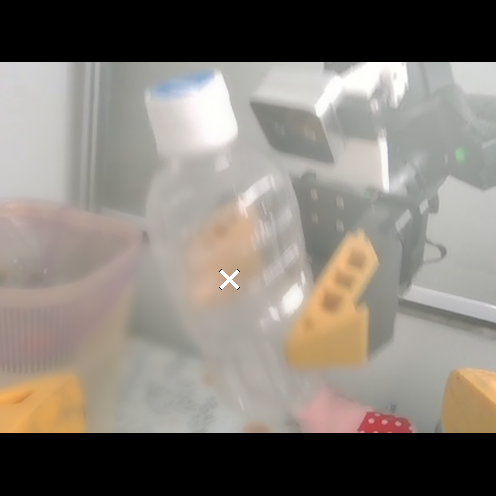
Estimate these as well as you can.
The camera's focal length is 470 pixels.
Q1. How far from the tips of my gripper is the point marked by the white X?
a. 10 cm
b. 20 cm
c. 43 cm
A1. a

